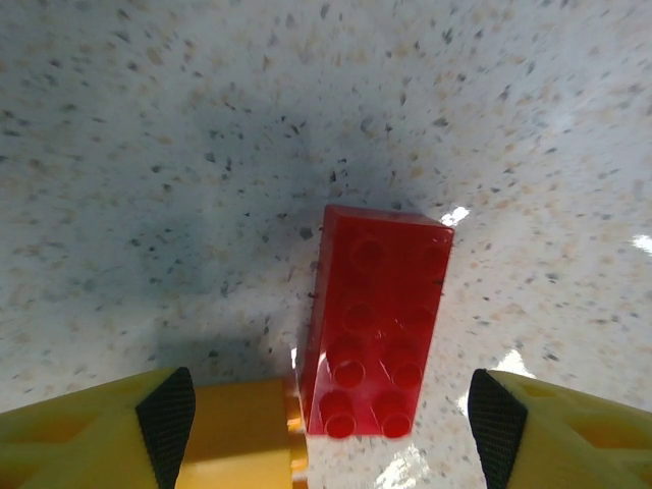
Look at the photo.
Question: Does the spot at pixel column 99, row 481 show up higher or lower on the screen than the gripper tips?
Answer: lower

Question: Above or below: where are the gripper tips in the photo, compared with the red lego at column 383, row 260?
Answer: below

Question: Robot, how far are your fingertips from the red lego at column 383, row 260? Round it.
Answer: 3 cm

